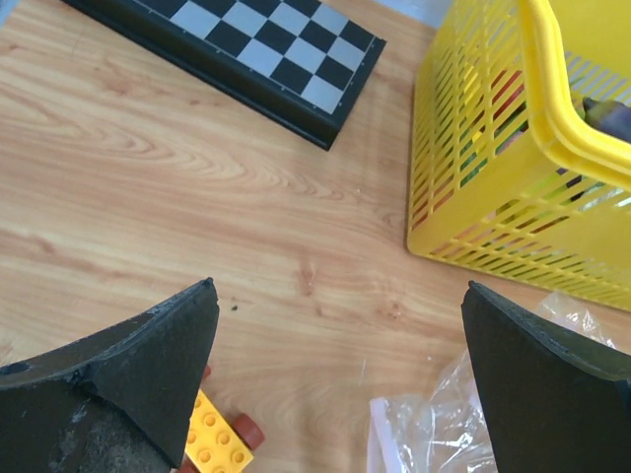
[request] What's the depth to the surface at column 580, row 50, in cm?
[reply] 47.7
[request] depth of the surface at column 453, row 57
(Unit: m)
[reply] 0.409
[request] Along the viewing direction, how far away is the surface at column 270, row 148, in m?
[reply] 0.440
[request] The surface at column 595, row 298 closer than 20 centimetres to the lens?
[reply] No
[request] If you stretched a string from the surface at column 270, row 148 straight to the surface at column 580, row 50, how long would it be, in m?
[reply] 0.380
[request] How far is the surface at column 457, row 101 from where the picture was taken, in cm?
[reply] 37.1
